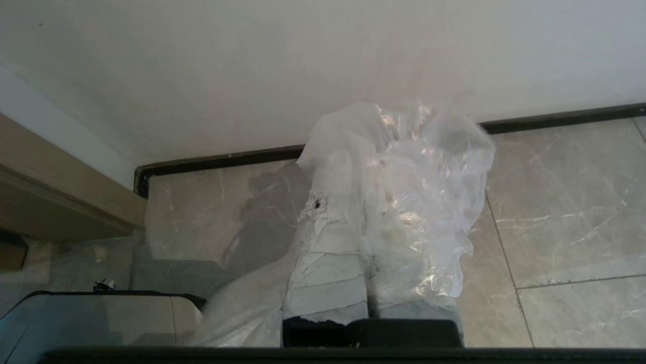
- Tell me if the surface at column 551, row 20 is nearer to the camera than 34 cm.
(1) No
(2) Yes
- 1
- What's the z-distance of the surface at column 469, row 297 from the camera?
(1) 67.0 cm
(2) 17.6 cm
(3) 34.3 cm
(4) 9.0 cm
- 1
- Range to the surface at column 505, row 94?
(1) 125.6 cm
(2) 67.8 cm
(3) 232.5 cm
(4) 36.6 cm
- 2
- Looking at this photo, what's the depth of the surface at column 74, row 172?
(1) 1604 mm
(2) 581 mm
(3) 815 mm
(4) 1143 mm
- 2
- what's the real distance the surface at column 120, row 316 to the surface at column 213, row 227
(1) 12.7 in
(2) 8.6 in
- 1
